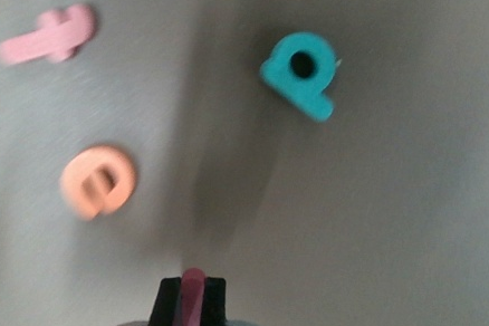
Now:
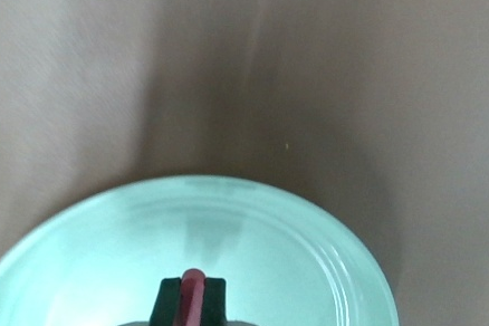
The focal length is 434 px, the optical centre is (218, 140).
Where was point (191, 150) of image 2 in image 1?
out of view
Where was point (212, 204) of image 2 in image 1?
out of view
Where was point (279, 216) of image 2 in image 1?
out of view
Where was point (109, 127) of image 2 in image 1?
out of view
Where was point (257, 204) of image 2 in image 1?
out of view
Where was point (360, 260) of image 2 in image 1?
out of view
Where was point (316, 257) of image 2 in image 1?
out of view
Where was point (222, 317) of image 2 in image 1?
on the gripper
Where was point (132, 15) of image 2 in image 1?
out of view
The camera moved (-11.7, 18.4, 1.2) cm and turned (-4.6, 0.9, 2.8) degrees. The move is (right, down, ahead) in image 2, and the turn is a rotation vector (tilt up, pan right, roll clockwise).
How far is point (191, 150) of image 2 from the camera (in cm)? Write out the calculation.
Same point in image 1: out of view, so can't triangulate
Estimated depth ≈ 19.0 cm
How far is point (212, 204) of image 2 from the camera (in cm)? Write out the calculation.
Same point in image 1: out of view, so can't triangulate
Estimated depth ≈ 18.2 cm
